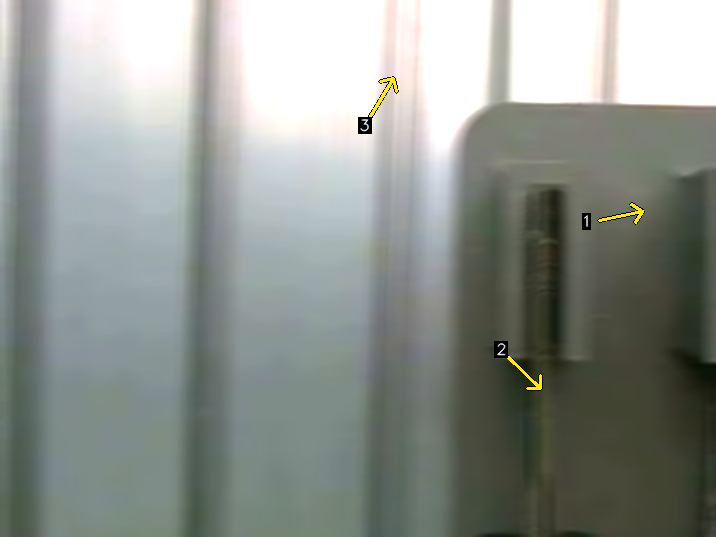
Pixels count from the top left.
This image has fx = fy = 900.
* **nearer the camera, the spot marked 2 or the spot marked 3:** the spot marked 2
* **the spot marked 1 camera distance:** 17.4 centimetres
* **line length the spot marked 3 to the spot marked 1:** 6.0 centimetres
